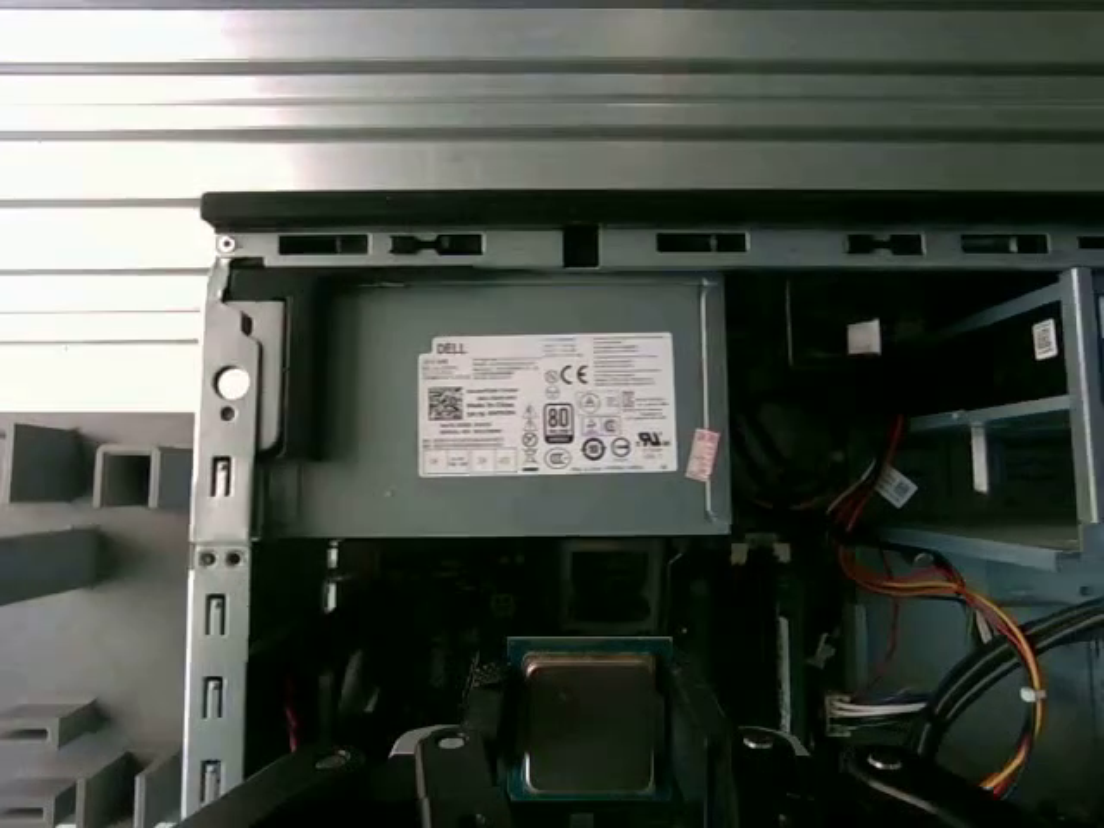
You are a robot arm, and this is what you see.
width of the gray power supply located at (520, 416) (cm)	7.9
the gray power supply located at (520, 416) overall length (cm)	12.1
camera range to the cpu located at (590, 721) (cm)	14.8
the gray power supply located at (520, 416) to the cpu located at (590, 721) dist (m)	0.091
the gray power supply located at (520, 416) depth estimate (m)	0.207
